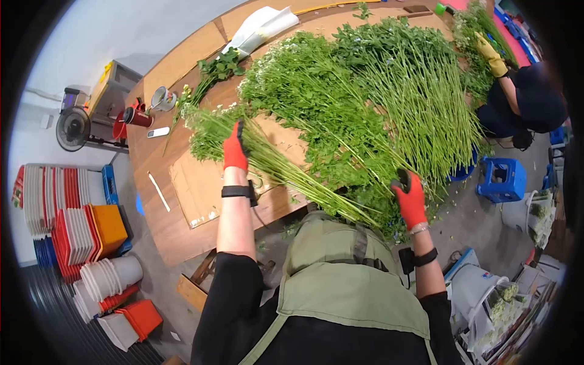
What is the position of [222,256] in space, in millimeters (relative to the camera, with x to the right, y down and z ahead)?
(-142, 141, 336)

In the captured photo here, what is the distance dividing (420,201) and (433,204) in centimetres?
112.9

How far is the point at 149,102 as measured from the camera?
73.0cm

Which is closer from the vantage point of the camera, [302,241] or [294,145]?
[302,241]

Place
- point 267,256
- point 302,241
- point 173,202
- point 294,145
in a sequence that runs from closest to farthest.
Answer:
point 302,241
point 294,145
point 173,202
point 267,256

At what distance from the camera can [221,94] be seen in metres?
0.69

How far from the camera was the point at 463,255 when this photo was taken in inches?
39.76

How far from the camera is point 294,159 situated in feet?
2.08

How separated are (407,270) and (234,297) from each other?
410 mm

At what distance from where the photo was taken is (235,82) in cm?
68.7

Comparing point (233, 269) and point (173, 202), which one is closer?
point (233, 269)

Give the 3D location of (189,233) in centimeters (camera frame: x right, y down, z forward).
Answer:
(-45.3, 20.9, 70.8)

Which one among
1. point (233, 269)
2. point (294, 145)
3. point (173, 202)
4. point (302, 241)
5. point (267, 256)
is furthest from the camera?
point (267, 256)

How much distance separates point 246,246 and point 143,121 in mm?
837

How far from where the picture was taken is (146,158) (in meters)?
0.76

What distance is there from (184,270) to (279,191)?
62.18 inches

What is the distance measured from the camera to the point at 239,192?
397 millimetres

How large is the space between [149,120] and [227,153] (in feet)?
2.34

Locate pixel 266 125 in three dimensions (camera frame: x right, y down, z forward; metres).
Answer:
(-0.096, -0.218, 0.640)

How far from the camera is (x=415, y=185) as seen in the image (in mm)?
391

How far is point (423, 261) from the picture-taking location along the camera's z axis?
1.108 feet

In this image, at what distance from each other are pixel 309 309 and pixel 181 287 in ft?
3.44
